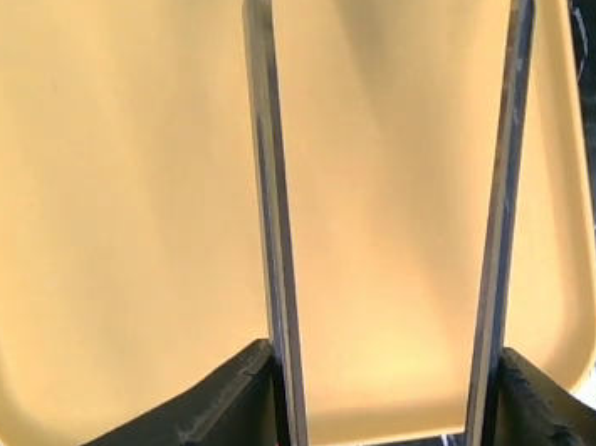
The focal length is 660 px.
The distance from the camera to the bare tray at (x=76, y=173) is 23.8 centimetres.
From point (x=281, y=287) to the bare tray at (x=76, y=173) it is 8.0 centimetres.
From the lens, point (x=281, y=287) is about 22.8 centimetres away.
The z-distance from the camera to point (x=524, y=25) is 19.8 centimetres.
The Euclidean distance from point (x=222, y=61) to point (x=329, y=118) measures 3.9 centimetres.
